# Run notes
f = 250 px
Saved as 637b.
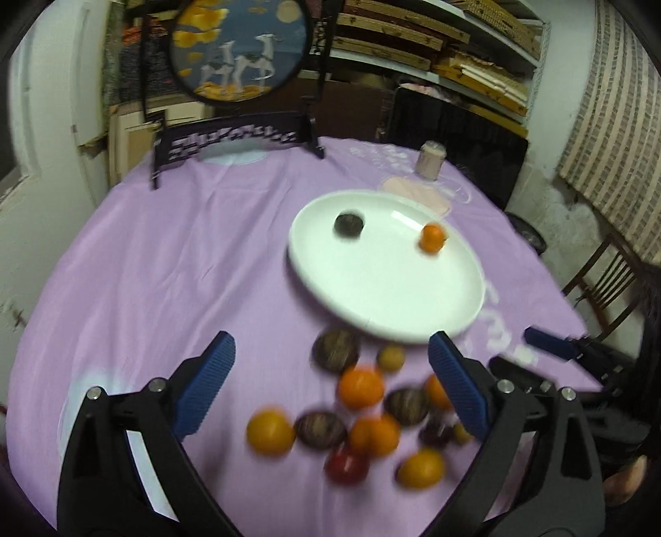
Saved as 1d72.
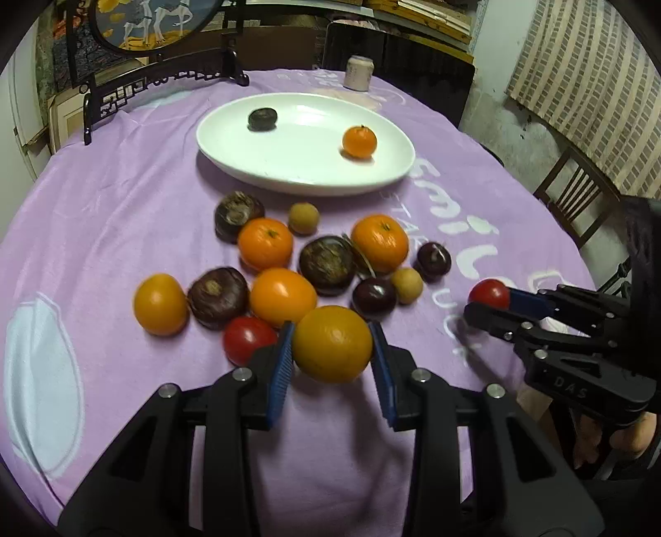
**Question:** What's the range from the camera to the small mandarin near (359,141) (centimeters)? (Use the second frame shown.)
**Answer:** 25.6 cm.

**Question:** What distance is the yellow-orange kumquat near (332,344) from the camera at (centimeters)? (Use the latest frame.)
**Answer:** 9.7 cm.

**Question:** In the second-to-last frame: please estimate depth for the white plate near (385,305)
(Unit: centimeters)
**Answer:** 26.9 cm.

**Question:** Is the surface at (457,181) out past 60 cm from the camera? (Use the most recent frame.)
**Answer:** No.

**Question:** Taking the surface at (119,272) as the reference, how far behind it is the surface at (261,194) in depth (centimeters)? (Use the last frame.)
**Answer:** 7.7 cm.

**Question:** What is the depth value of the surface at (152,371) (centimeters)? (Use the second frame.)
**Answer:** 11.6 cm.

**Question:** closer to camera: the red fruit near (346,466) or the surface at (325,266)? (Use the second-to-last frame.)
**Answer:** The red fruit near (346,466).

